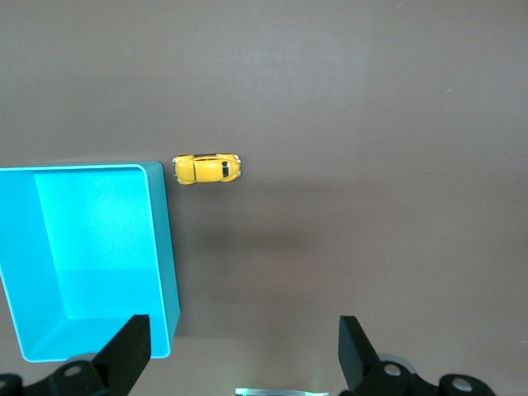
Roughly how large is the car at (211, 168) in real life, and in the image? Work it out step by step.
Actual span: about 10.8 cm
Edges: (174, 170), (241, 167)
Apparent span = sqrt((241 - 174)^2 + (170 - 167)^2) = 67 px
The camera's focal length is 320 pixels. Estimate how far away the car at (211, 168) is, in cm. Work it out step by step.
Distance = focal length * actual span / apparent span = 320 * 10.8 / 67 = 51.6 cm
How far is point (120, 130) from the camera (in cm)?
52.1
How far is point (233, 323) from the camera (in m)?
0.618
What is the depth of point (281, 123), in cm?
51.9
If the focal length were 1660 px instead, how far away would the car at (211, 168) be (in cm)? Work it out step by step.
Distance = focal length * actual span / apparent span = 1660 * 10.8 / 67 = 267.6 cm
